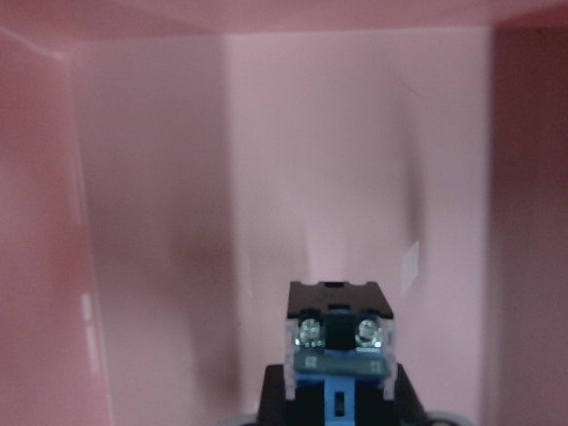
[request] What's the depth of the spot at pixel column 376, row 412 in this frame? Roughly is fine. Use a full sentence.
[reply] The camera sees the spot at pixel column 376, row 412 at a depth of 0.13 meters.
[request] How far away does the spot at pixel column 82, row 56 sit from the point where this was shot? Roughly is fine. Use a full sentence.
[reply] The camera is separated from the spot at pixel column 82, row 56 by 0.20 meters.
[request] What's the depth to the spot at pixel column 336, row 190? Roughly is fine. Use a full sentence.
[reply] The image puts the spot at pixel column 336, row 190 at a depth of 0.20 meters.
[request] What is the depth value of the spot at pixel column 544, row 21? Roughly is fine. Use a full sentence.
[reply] The spot at pixel column 544, row 21 appears at a camera distance of 0.19 meters.
